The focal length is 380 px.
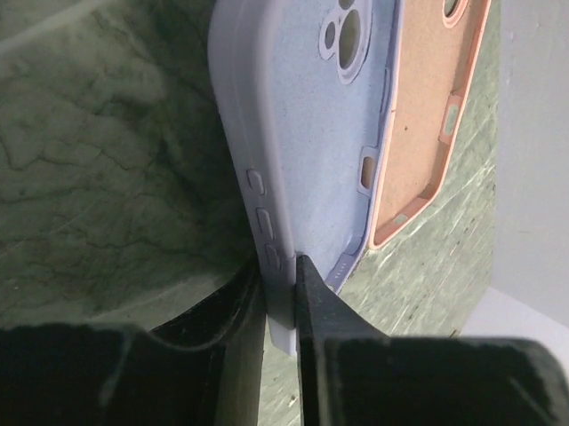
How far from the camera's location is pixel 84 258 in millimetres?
99

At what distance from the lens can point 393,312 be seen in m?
0.350

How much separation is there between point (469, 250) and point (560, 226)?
106mm

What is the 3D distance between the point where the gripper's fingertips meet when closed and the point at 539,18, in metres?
0.211

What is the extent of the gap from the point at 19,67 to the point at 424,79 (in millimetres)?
158

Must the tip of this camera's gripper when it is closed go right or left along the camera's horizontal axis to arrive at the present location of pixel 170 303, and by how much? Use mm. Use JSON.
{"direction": "left", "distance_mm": 38}

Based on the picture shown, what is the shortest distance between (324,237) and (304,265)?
4.4 cm

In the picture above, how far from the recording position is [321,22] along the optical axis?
105 millimetres

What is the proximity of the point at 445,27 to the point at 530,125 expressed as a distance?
0.193 meters

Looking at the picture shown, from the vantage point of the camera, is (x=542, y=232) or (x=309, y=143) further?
(x=542, y=232)

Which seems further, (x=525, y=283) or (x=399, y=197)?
(x=525, y=283)

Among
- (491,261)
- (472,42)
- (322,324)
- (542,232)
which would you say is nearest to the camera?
(322,324)

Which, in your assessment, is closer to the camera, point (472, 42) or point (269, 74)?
point (269, 74)

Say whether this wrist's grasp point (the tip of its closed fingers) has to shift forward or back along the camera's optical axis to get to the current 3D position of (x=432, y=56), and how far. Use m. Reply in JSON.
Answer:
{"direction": "forward", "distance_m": 0.022}

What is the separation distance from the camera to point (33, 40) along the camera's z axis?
71 mm

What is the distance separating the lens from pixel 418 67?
0.167 meters

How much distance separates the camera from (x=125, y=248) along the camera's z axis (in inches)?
4.19

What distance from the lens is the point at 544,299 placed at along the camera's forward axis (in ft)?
2.494

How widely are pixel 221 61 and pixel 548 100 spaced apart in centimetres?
28.2

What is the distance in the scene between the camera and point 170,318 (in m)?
0.133

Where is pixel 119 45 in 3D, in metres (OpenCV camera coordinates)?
(-0.035, -0.035, 0.082)

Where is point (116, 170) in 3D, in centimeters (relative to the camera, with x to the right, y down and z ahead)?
(-4.1, -1.0, 9.4)

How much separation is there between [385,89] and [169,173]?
8.7 cm

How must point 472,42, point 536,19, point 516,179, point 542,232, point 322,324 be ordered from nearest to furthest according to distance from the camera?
point 322,324 < point 472,42 < point 536,19 < point 516,179 < point 542,232

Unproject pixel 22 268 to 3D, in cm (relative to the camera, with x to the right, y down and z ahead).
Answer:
(-6.0, 1.3, 8.9)

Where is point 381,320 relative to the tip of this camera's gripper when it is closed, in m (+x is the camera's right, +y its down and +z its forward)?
(0.087, 0.077, 0.187)

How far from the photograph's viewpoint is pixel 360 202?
0.177m
